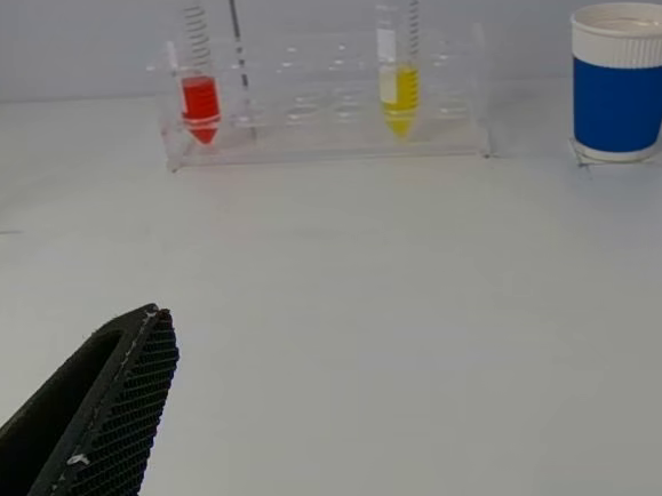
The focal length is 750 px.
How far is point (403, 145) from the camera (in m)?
0.55
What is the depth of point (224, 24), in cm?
65.6
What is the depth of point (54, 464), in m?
0.09
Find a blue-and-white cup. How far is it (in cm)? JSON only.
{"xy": [629, 36], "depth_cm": 46.3}
